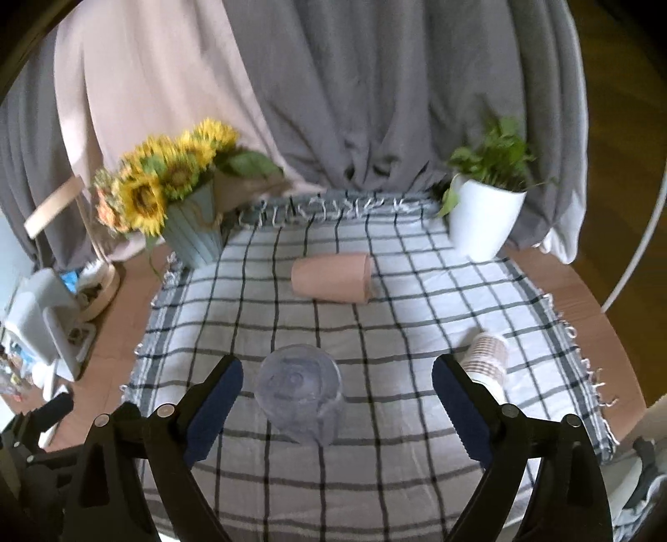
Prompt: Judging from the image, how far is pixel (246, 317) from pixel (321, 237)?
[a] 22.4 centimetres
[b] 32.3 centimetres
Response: [a]

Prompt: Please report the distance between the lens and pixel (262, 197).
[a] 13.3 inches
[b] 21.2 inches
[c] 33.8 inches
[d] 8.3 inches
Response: [b]

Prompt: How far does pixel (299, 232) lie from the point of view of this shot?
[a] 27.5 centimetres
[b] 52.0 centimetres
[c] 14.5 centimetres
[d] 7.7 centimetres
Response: [b]

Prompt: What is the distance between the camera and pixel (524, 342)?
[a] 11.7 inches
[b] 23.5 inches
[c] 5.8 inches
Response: [a]

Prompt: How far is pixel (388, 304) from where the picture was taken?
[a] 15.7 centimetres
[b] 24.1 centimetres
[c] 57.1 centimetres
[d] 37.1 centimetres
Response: [d]

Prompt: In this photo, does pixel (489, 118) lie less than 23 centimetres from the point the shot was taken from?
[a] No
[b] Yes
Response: [a]

